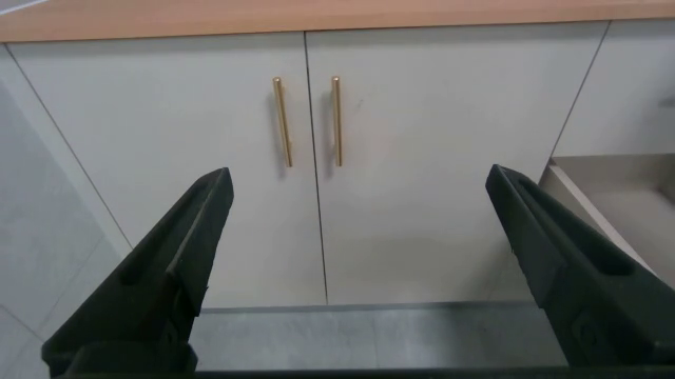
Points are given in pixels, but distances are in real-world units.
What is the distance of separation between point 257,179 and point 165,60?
229 mm

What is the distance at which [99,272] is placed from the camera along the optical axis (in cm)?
67.2

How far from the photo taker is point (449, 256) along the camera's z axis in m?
0.758

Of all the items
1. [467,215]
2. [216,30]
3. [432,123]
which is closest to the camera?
[216,30]

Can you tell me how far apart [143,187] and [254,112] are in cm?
26.0

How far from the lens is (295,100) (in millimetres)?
509

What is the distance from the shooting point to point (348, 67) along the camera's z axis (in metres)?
0.479

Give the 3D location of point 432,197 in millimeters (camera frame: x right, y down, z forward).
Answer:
(180, 8, 644)

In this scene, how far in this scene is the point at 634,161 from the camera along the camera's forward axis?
2.389 feet

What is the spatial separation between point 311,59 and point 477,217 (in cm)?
44.1

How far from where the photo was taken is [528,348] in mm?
891

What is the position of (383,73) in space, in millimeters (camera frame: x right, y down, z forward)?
(66, -168, 486)

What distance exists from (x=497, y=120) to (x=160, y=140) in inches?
20.88

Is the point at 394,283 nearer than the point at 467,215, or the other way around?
the point at 467,215

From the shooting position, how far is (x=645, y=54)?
47.7 centimetres

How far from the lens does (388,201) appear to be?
0.648 metres

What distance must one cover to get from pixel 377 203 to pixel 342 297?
12.74 inches

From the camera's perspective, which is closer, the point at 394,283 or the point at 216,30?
the point at 216,30

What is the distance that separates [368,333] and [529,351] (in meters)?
0.417

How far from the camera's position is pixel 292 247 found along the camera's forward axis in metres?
0.728

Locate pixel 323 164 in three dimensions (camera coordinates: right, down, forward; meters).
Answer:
(-0.022, -0.048, 0.588)

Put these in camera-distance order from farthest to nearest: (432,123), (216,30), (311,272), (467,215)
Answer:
(311,272)
(467,215)
(432,123)
(216,30)

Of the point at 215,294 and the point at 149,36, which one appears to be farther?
the point at 215,294
